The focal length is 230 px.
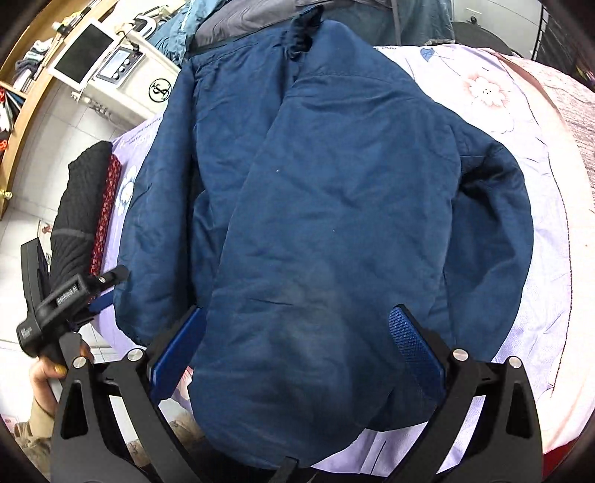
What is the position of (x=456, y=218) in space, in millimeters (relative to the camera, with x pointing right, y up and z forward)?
(156, 20, 185)

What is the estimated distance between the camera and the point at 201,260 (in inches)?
10.53

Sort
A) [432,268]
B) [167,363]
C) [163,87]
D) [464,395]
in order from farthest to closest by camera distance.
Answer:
[163,87] → [432,268] → [167,363] → [464,395]

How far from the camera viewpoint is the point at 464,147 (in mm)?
165

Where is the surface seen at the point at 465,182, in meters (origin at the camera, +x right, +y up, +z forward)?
(0.170, 0.057, 0.181)

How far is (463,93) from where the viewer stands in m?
0.238

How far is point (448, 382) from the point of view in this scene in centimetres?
5.3

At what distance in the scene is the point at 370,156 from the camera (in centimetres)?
19.2

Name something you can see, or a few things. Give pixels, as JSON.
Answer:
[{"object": "large navy blue padded jacket", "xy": [334, 193]}, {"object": "screen", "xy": [111, 70]}, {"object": "red patterned band", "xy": [106, 210]}, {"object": "purple flowered bedsheet", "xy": [539, 260]}, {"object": "grey-blue covered bed", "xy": [260, 18]}]

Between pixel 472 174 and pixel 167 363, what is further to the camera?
pixel 472 174

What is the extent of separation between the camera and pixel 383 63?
8.88 inches

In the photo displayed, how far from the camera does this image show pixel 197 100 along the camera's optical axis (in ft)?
1.092

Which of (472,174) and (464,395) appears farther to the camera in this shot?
(472,174)

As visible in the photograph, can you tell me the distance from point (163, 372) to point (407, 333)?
0.329 feet

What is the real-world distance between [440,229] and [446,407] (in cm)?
14.8

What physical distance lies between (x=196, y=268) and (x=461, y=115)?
43.0 centimetres

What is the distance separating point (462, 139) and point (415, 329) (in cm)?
19.3

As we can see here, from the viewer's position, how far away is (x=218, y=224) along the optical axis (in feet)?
0.866
